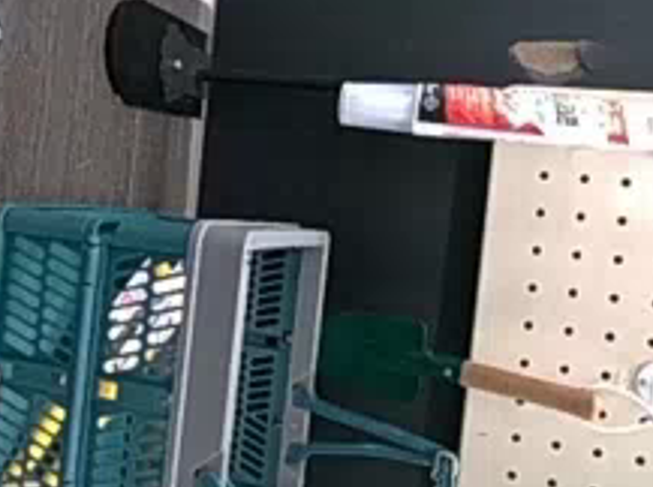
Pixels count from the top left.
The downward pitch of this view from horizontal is 17 deg.
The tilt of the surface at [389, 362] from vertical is 3 deg.
